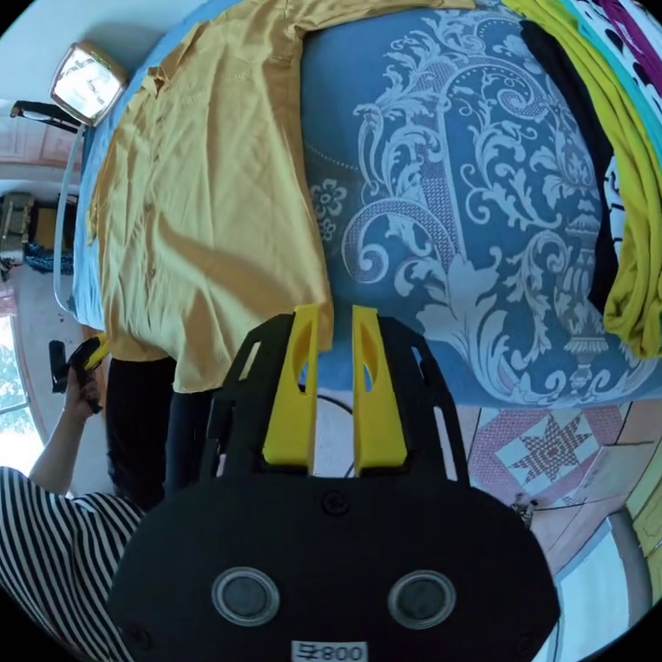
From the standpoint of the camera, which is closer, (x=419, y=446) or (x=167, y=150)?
(x=419, y=446)

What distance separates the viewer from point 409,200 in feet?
0.472

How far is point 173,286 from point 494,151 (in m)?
0.341

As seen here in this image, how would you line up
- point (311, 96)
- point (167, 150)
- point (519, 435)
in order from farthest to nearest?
point (519, 435) → point (167, 150) → point (311, 96)

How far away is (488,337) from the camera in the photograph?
0.135m

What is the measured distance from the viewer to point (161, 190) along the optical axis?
25.4 cm

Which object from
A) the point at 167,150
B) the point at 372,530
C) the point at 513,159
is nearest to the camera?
the point at 372,530

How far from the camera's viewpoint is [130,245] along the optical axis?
0.296 m

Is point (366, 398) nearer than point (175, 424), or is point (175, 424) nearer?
point (366, 398)

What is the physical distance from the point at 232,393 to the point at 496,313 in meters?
0.151

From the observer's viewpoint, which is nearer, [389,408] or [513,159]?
[389,408]

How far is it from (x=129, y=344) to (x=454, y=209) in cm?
48.9

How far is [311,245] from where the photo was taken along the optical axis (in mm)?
170

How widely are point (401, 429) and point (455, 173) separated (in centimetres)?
15.9

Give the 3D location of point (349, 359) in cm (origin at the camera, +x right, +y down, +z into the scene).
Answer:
(1.4, 2.2, 18.3)

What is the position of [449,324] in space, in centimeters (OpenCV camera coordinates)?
(7.6, -0.3, 14.5)

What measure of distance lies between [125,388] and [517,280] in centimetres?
53.4

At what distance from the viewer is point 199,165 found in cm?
21.9

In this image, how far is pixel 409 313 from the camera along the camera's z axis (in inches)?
6.10

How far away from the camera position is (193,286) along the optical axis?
237 millimetres

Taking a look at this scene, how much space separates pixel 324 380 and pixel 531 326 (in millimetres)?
160

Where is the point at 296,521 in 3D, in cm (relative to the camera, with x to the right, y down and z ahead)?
(-0.8, 4.1, 4.3)

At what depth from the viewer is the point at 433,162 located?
5.18 inches
